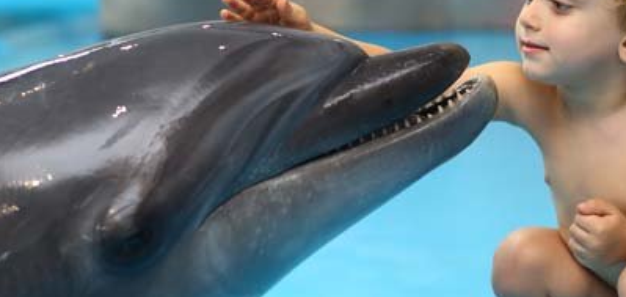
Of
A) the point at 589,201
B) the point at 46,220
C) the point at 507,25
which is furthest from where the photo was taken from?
the point at 507,25

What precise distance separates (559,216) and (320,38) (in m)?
0.95

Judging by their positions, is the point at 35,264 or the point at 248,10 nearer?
the point at 35,264

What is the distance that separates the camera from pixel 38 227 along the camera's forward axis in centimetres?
217

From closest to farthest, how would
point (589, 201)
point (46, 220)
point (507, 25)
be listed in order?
point (46, 220) → point (589, 201) → point (507, 25)

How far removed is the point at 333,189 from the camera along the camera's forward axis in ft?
7.96

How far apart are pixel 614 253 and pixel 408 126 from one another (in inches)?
22.9

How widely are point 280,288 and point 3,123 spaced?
2.10 metres

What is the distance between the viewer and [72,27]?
11.4m

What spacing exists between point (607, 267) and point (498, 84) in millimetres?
467

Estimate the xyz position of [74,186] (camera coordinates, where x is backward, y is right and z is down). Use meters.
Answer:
(-2.17, -0.36, 0.06)

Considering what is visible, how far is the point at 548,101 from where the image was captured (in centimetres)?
314

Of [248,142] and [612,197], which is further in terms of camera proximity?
[612,197]

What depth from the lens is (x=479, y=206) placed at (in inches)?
199

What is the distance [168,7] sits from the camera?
10.3 meters

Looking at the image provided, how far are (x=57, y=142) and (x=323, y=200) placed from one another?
47cm

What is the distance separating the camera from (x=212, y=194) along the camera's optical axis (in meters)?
2.24

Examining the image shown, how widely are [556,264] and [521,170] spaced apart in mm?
2537

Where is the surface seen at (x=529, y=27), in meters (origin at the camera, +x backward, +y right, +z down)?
(-2.92, 0.44, -0.24)

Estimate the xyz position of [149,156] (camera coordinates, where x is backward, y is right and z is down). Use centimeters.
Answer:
(-217, -24, 1)

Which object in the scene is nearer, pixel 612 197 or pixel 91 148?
pixel 91 148

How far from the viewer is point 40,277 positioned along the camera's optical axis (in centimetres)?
218

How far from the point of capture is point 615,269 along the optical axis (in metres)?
2.97
